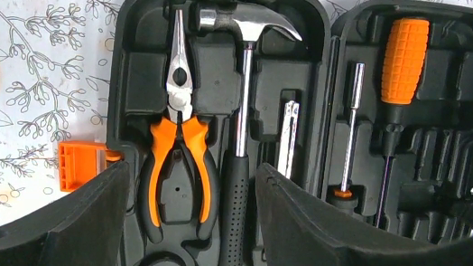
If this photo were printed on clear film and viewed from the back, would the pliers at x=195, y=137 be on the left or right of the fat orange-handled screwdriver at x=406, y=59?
right
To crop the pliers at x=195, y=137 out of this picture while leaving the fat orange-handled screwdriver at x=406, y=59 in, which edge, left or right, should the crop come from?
left
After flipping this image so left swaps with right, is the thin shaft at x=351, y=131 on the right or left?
left
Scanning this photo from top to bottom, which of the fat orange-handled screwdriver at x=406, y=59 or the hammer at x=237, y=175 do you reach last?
the hammer
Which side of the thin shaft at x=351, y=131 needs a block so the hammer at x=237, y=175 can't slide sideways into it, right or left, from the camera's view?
left
